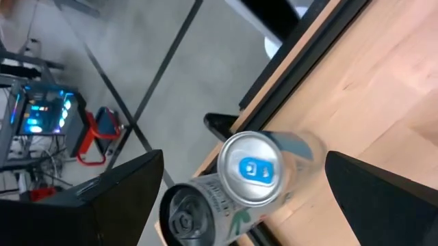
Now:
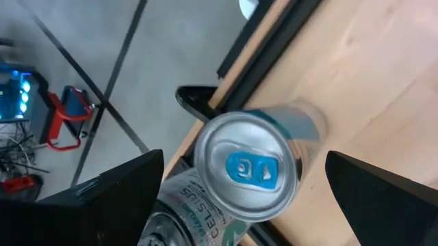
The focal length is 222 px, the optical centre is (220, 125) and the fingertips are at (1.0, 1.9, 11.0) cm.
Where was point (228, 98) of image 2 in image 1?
[245, 126]
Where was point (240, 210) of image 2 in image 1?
[246, 200]
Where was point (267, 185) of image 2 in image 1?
[265, 181]
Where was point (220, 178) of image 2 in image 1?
[234, 176]
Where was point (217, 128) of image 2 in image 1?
[234, 141]
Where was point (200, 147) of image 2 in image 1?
[222, 153]
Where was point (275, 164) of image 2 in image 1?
[272, 166]
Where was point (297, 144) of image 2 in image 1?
[287, 154]
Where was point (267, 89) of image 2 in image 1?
[278, 121]
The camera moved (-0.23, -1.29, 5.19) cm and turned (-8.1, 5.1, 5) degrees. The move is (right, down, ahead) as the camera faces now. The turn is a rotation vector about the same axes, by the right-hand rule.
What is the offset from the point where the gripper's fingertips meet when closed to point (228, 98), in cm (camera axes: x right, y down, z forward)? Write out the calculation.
Same point in image 1: (245, 126)
Lens distortion: small
Corrected for the turn = (245, 126) rotated by (8.1, -5.1, -5) degrees = (224, 93)
Shift in y = 93 - 98 = -5 px, too small to triangulate
Depth by eye ≈ 23.3 cm
Right of the camera = (x - centre x) * depth / focal length = (228 - 220) * 23.3 / 222 = 0.8 cm
Down from the camera = (y - centre y) * depth / focal length = (98 - 125) * 23.3 / 222 = -2.8 cm
Offset = (right, down, depth) - fingertips = (0.8, -2.8, 23.3) - (1.0, 1.9, 11.0) = (-0.2, -4.7, 12.3) cm
Between the fingers? no
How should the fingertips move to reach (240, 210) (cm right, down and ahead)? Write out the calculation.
Same point in image 1: (246, 200)
Lens distortion: small
Corrected for the turn = (246, 200) rotated by (8.1, -5.1, -5) degrees = (230, 164)
Shift in y = 164 - 210 = -46 px
Pixels from centre = 164 - 125 = 39 px
Depth = (focal length * move down - pixels from centre * move ahead) / shift = (222 * (-1.29) - 39 * 5.19) / (-46) = (-286.38 - 202.41) / (-46) = -488.79 / (-46) = 10.6 cm
Right of the camera = (x - centre x) * depth / focal length = (240 - 220) * 10.6 / 222 = 1.0 cm
Down from the camera = (y - centre y) * depth / focal length = (210 - 125) * 10.6 / 222 = 4.1 cm
Offset = (right, down, depth) - fingertips = (1.0, 4.1, 10.6) - (1.0, 1.9, 11.0) = (0.0, 2.2, -0.4) cm
Between the fingers? no
